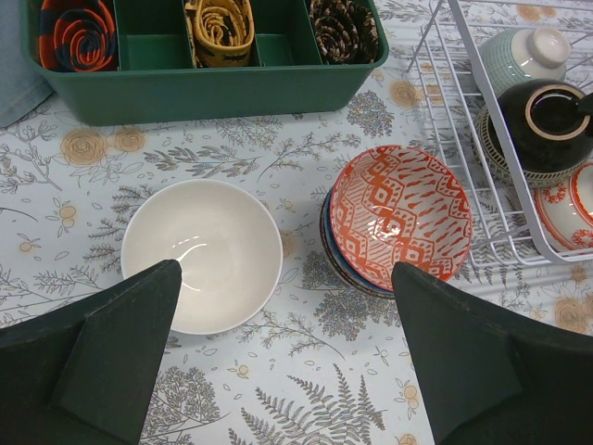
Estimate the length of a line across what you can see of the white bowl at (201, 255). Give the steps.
Real span ≈ 11.6 cm
Edge pixels: (151, 196), (259, 312)
Span in pixels = √((259 − 151)² + (312 − 196)²) = 158 px
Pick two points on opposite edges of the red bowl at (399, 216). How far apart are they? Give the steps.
Real span ≈ 12.2 cm
Edge pixels: (323, 242), (466, 196)
Span in pixels = √((466 − 323)² + (242 − 196)²) = 150 px
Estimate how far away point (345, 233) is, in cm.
30.9
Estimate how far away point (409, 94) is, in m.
0.441
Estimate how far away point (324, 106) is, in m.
0.391
